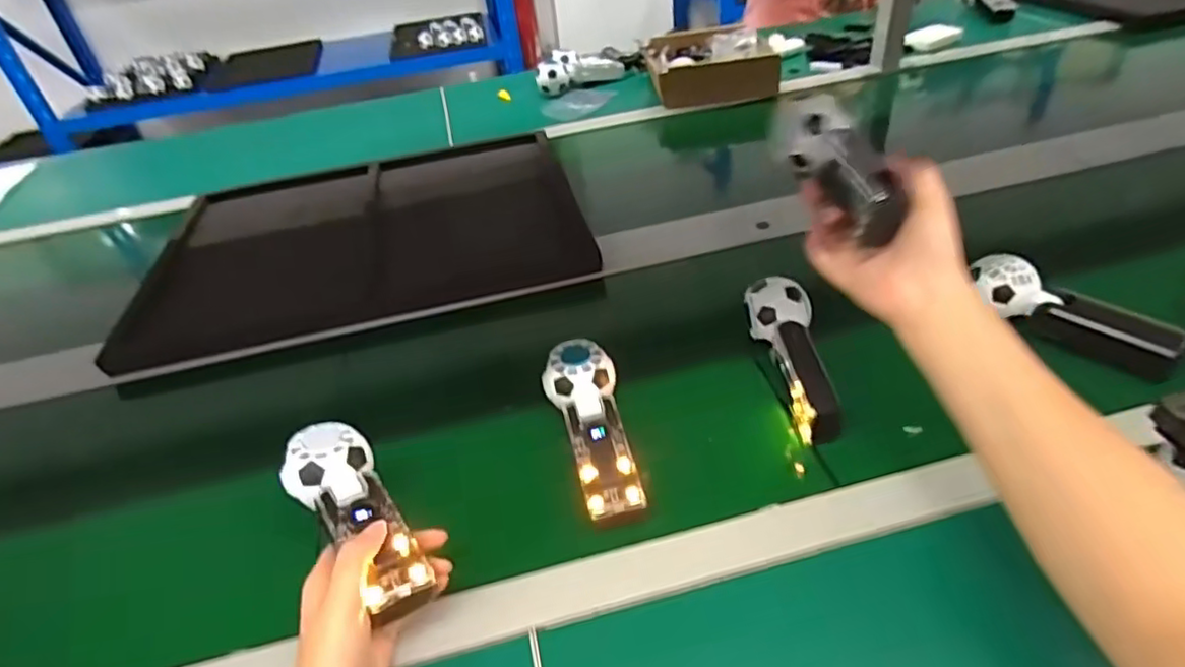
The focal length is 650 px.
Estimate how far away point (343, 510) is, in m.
0.439
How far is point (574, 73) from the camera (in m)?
1.225
